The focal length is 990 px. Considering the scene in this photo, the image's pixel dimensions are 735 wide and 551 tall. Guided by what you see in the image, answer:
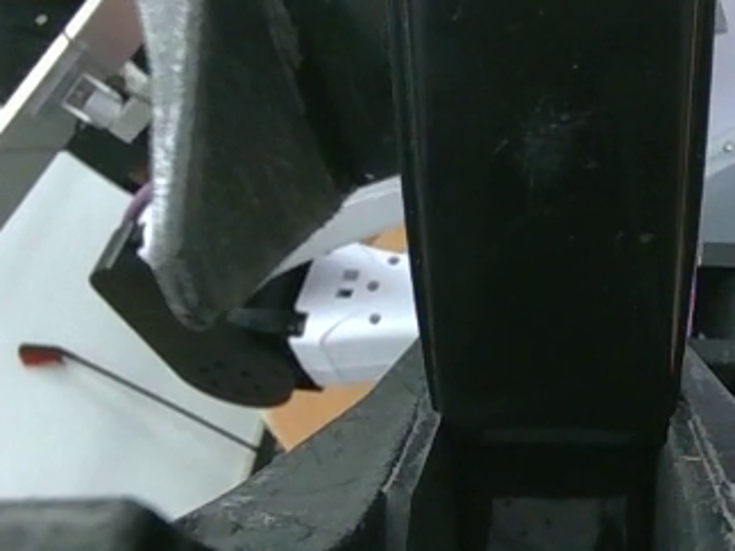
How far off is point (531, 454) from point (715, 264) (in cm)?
36.8

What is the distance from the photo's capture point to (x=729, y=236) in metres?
0.668

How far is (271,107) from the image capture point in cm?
17.9

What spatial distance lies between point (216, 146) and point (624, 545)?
0.087 m

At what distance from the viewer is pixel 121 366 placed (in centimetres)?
287.7

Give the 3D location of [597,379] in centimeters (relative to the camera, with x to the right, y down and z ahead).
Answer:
(2.3, 1.0, 9.6)

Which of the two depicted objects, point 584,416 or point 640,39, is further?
point 584,416

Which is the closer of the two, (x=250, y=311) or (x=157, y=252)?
(x=157, y=252)

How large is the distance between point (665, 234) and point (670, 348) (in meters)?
0.014

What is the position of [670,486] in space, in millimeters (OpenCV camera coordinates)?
(29, 20, 91)

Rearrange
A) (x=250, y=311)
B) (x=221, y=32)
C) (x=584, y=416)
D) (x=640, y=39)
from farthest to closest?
(x=250, y=311)
(x=221, y=32)
(x=584, y=416)
(x=640, y=39)

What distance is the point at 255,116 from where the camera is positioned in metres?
0.174

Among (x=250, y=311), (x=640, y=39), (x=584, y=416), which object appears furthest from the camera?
(x=250, y=311)

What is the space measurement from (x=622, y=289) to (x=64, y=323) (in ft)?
9.454

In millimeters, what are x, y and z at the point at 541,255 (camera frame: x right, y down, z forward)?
(16, -2, 88)

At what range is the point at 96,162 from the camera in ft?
6.126

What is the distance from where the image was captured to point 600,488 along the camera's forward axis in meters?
0.105

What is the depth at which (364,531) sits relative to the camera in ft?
0.239

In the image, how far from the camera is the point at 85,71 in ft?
3.924

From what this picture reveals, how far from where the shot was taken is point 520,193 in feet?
0.280

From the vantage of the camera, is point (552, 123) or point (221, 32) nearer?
point (552, 123)

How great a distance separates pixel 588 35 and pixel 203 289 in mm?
83

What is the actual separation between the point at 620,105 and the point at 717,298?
38.2cm
